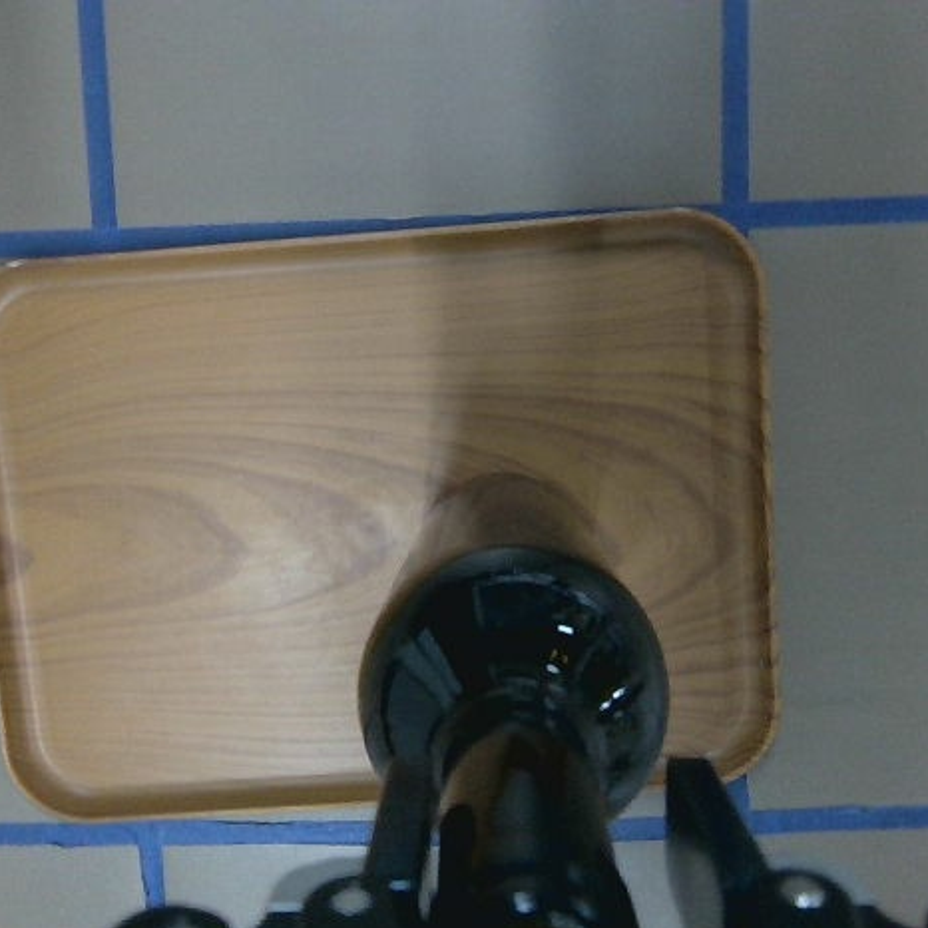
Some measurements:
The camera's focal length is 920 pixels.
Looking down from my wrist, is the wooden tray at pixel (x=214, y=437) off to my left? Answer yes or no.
yes
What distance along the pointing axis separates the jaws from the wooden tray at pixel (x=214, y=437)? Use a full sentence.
Looking down the gripper's axis, the fingertips are behind the wooden tray at pixel (x=214, y=437) by 21.0 centimeters.
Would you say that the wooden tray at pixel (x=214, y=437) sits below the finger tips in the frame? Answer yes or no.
No.
